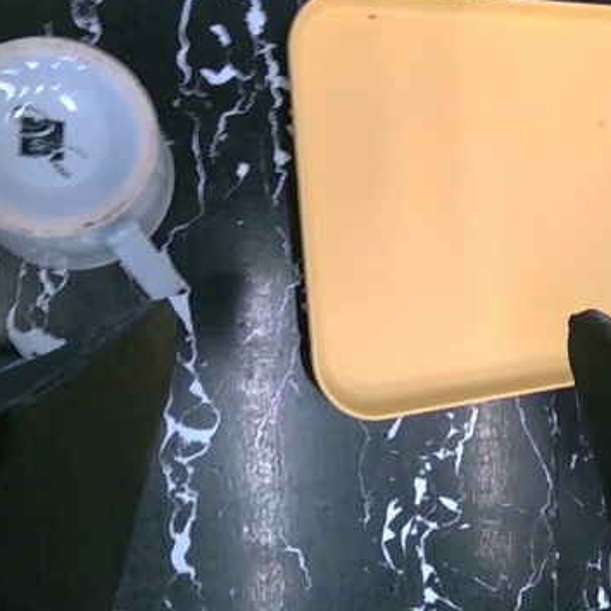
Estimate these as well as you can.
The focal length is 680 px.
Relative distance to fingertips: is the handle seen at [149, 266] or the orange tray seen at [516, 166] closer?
handle
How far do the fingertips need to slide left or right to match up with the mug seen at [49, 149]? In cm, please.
left by 11.0
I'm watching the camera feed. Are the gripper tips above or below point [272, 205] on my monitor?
Below.
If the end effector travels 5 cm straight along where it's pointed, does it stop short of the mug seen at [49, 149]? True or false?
True.
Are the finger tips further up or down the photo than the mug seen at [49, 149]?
Down.
